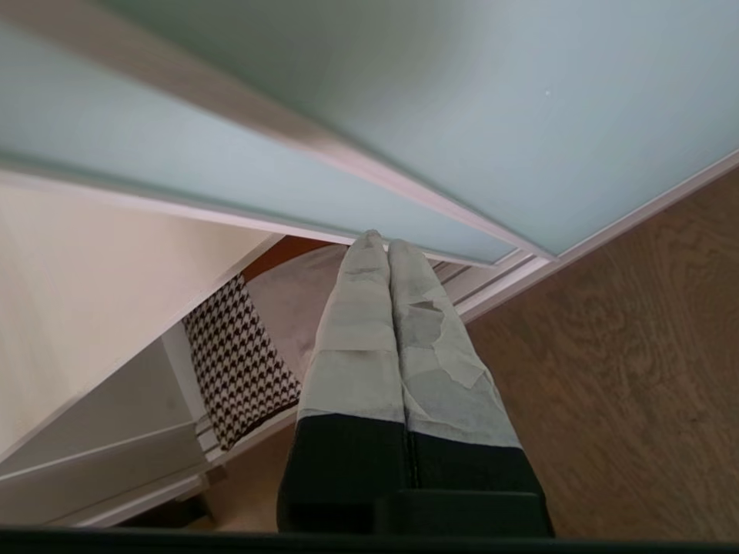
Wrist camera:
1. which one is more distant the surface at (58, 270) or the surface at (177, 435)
the surface at (177, 435)
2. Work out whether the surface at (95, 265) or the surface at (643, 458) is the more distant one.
the surface at (643, 458)
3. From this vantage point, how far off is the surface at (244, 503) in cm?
110.2 cm
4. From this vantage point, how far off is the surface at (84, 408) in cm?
89.2 cm
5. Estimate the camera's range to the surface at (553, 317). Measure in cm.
87.1 cm
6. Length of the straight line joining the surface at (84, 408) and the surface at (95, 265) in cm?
50.0 cm
